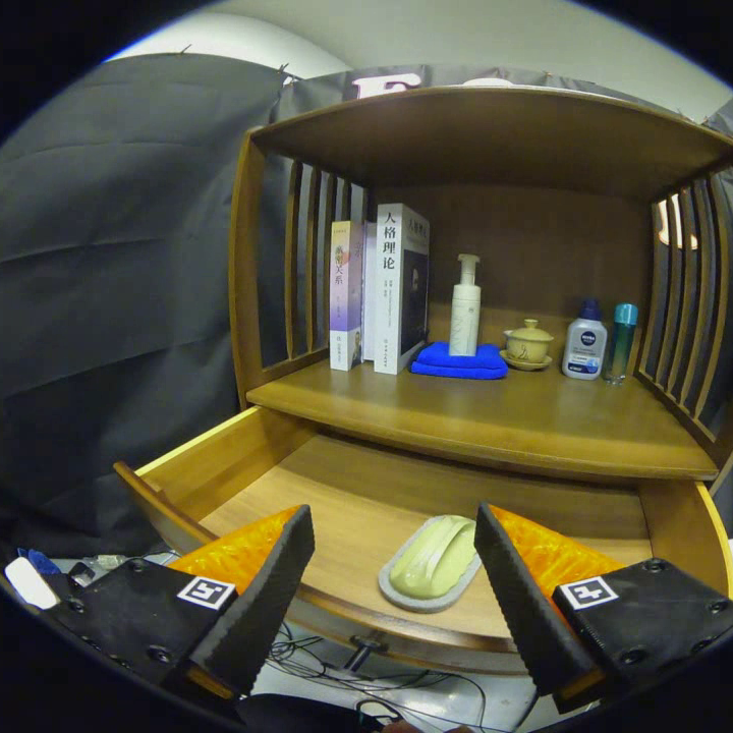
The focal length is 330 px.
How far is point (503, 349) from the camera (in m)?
0.592
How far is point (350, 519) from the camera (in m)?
0.332
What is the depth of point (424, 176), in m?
0.485
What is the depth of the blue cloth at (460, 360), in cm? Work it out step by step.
Actual span ≈ 12.6 cm
Edges: (416, 359), (504, 362)
Apparent span = √((504 - 416)² + (362 - 359)²) = 88 px
Depth = focal length × actual span / apparent span = 330 × 12.6 / 88 = 47.2 cm
